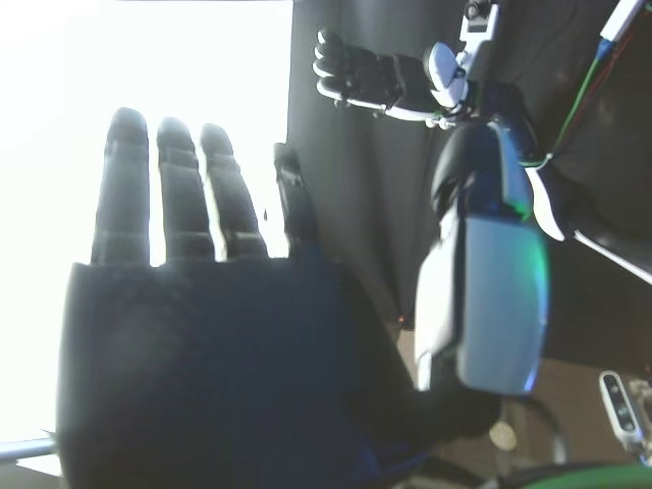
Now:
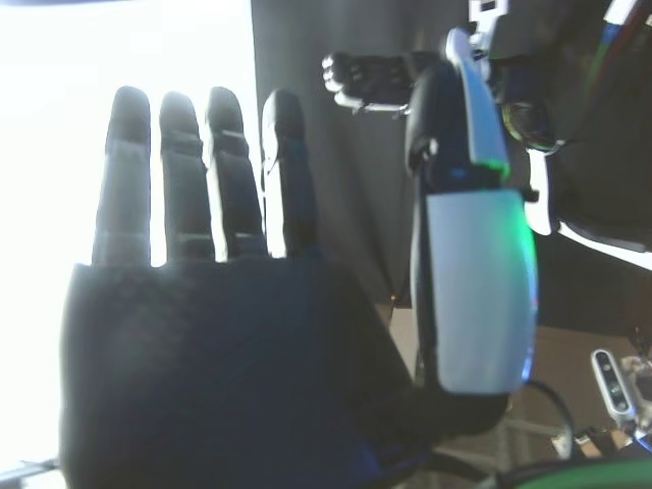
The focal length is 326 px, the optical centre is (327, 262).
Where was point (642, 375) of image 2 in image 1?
[649, 400]
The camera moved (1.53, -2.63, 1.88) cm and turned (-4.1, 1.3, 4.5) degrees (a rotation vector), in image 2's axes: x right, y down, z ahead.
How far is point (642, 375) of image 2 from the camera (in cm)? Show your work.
Same point in image 1: (649, 400)
Lens distortion: too large to triangulate
Estimated depth ≈ 35.5 cm
